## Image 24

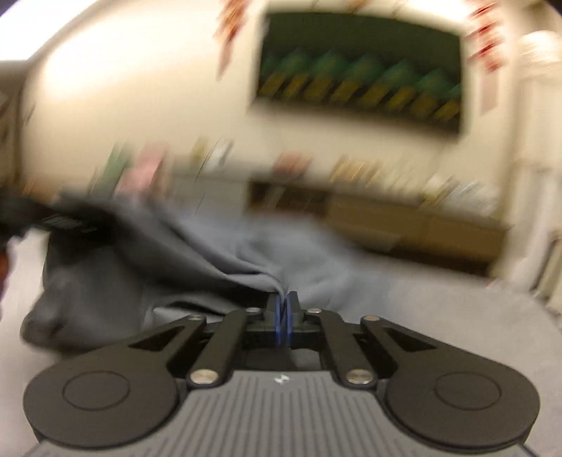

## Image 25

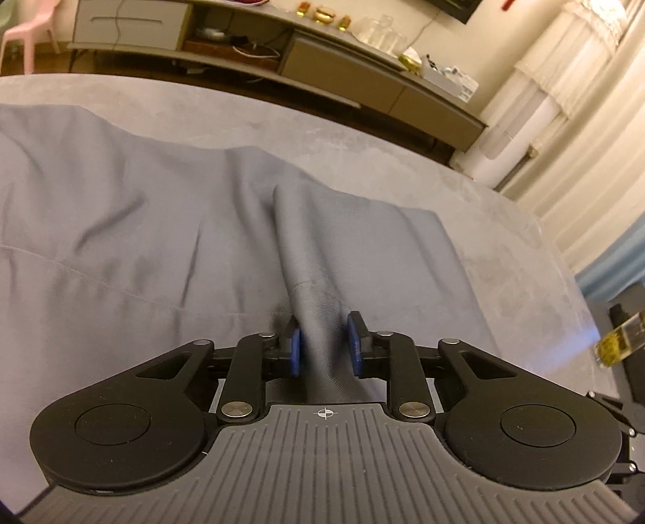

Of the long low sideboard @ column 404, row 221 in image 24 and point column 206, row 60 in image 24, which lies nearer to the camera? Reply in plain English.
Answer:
The long low sideboard @ column 404, row 221 in image 24.
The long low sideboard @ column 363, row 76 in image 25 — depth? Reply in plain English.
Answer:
Around 1.25 meters.
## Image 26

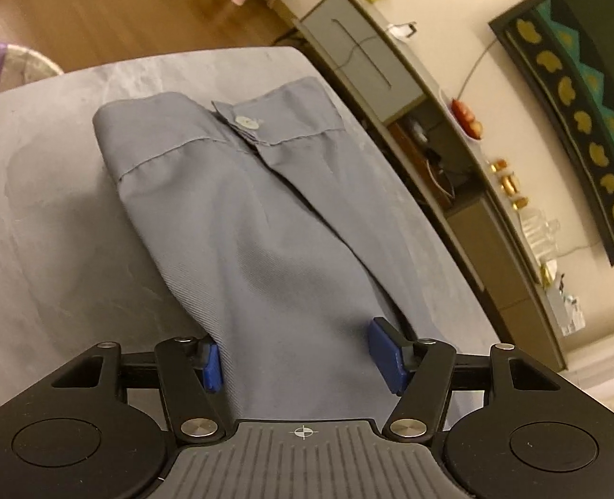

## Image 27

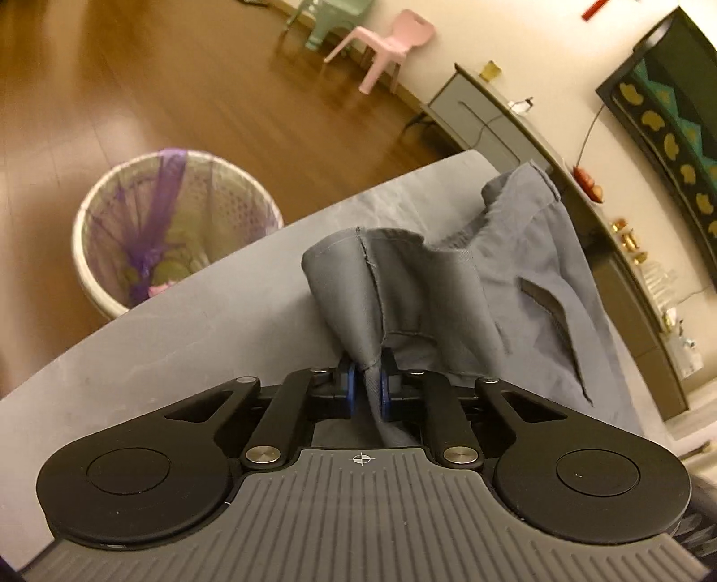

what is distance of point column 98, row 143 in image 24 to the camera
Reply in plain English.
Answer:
Approximately 2.32 meters.
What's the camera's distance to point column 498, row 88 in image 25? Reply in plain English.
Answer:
Roughly 1.65 meters.
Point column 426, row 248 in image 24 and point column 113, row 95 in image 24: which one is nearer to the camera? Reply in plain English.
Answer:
Point column 426, row 248 in image 24, by the look of it.
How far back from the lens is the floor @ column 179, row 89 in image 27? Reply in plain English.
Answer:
The floor @ column 179, row 89 in image 27 sits about 0.90 meters away.
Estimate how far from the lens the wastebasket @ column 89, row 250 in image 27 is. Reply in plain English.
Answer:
I'd estimate 0.29 meters.
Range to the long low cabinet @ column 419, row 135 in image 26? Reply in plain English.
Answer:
The long low cabinet @ column 419, row 135 in image 26 sits about 1.56 meters away.
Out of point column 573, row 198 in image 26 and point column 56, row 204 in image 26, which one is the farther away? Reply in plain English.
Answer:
Point column 573, row 198 in image 26, it's more distant.
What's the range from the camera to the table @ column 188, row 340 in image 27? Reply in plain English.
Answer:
It's roughly 0.13 meters from the lens.
